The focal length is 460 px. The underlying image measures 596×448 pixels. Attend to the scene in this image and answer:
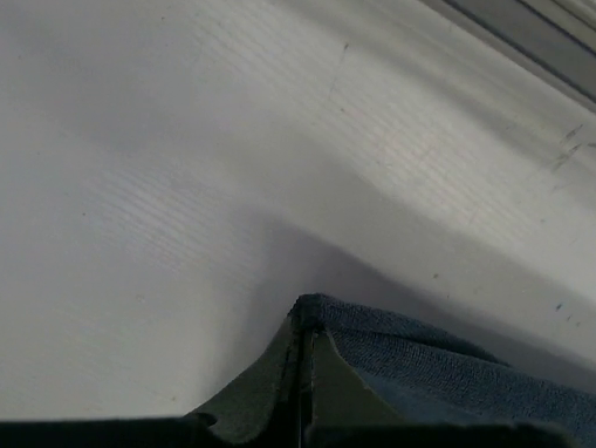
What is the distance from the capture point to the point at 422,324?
22.9 centimetres

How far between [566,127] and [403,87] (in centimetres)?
8.8

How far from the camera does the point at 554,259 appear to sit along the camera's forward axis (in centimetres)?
24.0

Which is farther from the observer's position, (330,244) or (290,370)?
(330,244)

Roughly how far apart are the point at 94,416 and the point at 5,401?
0.149 ft

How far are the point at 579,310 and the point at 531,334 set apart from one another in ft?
0.102

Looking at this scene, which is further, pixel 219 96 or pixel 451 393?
pixel 451 393

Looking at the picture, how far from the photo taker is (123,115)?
8.50 inches

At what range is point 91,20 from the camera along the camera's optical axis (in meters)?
0.206

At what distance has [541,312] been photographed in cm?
24.7

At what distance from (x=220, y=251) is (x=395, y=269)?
9.1cm

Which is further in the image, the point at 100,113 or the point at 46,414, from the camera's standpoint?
the point at 46,414

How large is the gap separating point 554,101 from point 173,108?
7.25 inches

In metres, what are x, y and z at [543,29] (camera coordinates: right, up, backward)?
(0.112, 0.089, -0.203)

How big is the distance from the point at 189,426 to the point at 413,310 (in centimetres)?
22.4

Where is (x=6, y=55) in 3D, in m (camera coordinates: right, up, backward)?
(-0.125, 0.072, -0.209)

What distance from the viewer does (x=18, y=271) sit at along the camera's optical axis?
0.761ft

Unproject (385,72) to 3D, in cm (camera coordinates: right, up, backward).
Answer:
(4.1, 7.1, -21.4)

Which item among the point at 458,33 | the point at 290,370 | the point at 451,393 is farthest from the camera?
the point at 451,393

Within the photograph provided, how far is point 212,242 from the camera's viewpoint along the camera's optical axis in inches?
9.11

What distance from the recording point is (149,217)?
22.8 cm

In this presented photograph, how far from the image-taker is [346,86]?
215 millimetres

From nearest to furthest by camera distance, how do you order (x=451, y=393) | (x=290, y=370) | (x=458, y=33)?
(x=290, y=370) < (x=458, y=33) < (x=451, y=393)
